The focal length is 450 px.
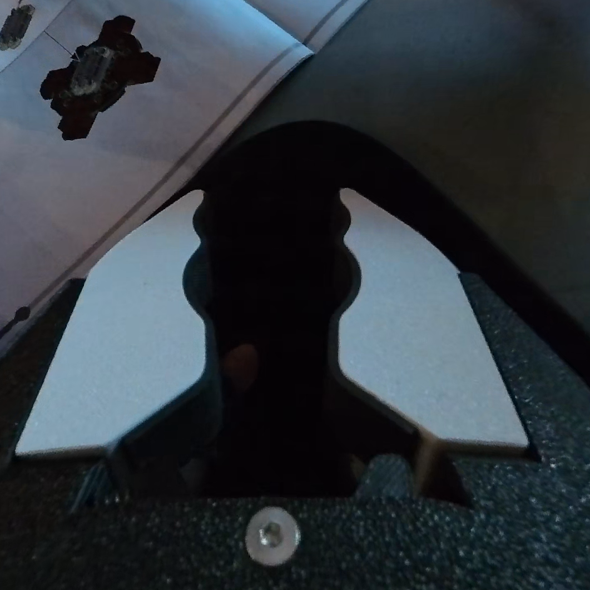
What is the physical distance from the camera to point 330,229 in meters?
0.156

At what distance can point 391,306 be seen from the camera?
0.088m

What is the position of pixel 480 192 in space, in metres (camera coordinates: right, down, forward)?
(0.074, -0.043, 0.179)

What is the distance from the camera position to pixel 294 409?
5.82 inches

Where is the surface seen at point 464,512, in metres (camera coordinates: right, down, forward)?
(0.019, 0.024, 0.058)

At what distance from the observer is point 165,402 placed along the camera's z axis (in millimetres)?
71

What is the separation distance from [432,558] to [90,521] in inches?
1.50

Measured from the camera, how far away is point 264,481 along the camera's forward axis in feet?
0.475

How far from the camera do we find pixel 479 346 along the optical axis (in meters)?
0.081

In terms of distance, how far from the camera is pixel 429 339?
0.082 meters

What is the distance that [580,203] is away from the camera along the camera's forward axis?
18.1 centimetres

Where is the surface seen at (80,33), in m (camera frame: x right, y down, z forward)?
(-0.093, -0.114, 0.174)

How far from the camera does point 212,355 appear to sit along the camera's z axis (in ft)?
0.259

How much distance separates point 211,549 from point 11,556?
2.2cm
